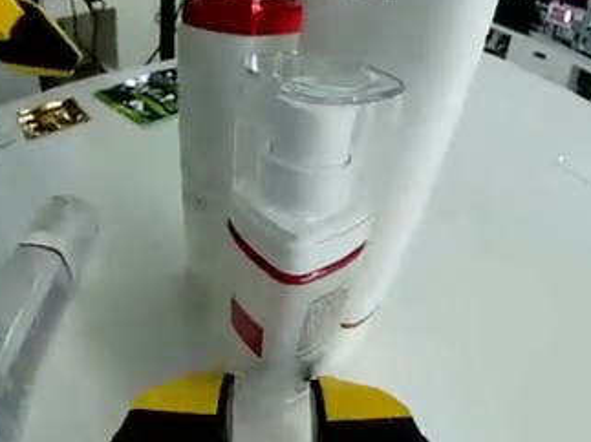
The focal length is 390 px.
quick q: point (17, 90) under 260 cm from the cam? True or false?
True.

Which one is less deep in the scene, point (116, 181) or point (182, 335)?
Point (182, 335).

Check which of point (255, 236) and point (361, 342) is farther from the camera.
Point (361, 342).

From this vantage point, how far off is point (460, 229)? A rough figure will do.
Approx. 24 cm.

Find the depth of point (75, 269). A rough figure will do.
Approx. 16 cm.

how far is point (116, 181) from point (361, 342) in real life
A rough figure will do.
Approx. 18 cm.

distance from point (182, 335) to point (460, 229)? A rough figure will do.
Approx. 18 cm.

